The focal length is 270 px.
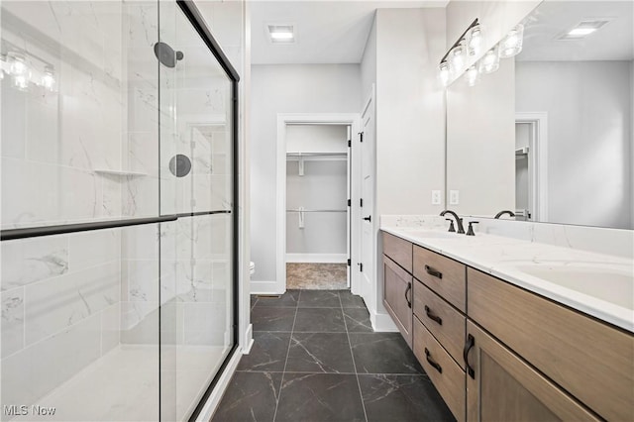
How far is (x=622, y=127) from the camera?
1.01 meters

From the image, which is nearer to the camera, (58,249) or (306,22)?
(58,249)

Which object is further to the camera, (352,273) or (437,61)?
(352,273)

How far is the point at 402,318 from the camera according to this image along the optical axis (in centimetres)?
173

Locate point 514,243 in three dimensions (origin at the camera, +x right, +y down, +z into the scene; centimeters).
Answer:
(103, 17, 140)

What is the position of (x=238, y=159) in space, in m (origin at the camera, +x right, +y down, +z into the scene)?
(-0.53, -0.34, 1.80)

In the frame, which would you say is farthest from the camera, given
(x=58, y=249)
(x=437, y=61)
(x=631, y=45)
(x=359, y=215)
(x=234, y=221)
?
(x=359, y=215)

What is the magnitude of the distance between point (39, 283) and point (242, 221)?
989 mm

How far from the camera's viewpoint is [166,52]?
49.8 inches

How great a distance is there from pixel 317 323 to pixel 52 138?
2.07 metres

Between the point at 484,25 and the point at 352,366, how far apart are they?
7.92ft

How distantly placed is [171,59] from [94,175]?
70 centimetres

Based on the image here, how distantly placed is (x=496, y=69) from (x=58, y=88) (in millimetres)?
2376

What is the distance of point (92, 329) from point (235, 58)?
1789 millimetres

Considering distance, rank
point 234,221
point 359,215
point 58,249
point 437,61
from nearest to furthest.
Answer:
point 58,249 → point 234,221 → point 437,61 → point 359,215

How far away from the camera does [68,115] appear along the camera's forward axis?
1.23m

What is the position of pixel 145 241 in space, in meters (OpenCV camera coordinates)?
(-0.86, 0.15, 1.34)

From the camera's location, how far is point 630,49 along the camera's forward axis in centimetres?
97

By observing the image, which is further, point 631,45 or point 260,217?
point 260,217

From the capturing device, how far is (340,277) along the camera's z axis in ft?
12.5

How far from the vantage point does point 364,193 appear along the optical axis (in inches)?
112

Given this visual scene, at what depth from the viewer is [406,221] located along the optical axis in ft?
7.33

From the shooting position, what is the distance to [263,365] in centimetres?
172
